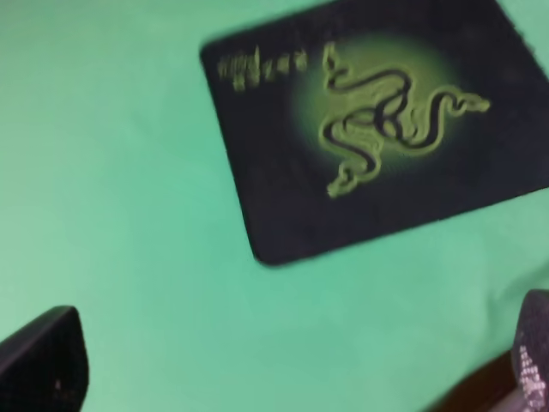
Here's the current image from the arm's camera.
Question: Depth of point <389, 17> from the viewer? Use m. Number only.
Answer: 0.488

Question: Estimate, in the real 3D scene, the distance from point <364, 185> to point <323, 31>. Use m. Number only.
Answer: 0.167

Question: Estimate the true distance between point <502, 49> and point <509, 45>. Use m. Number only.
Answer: 0.007

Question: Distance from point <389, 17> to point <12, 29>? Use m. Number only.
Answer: 0.384

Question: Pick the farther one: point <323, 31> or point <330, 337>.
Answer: point <323, 31>

